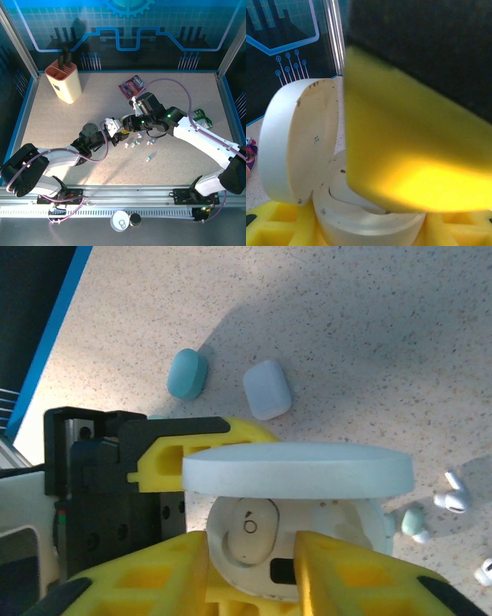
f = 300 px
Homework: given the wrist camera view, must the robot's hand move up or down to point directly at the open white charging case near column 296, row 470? Up
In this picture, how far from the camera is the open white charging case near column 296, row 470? 62 mm
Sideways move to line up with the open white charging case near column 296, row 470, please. Right 9 mm
